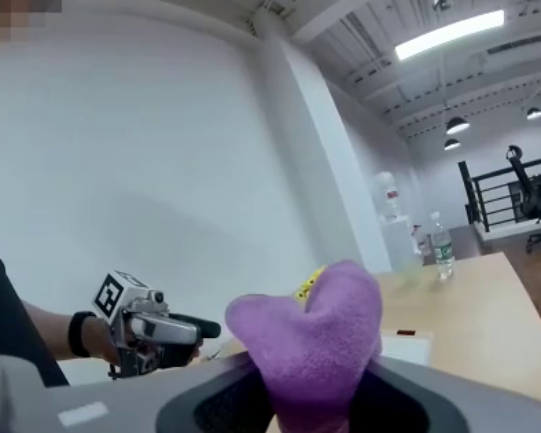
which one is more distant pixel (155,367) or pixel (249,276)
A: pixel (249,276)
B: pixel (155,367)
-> A
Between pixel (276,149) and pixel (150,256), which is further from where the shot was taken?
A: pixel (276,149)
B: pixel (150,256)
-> A
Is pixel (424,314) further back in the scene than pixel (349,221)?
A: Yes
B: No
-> B
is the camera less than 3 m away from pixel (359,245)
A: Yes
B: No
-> A
